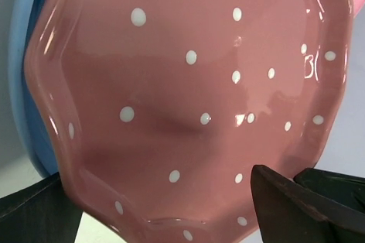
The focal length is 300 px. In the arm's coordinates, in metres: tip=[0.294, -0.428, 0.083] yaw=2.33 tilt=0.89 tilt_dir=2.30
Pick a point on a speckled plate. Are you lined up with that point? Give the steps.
Speckled plate: at (191, 76)
Where the gripper would land, going straight down: (168, 168)
Error right in the image ~ 0.032 m
Error up in the image ~ 0.032 m
Image right, in the arm's axes = (cos(yaw), sin(yaw)) = (cos(2.33), sin(2.33)) = (-0.688, 0.725)
Image up, in the arm's axes = (-sin(yaw), cos(yaw)) = (-0.725, -0.688)
Move = error right * image right + error up * image up = 0.032 * (-0.688, 0.725) + 0.032 * (-0.725, -0.688) = (-0.045, 0.001) m
New position = tip + move = (0.294, -0.428) + (-0.045, 0.001) = (0.249, -0.427) m
Distance to move = sqrt((-0.045)**2 + 0.001**2) = 0.045 m
Lined up (within 0.02 m)? 0.045 >= 0.02, so no
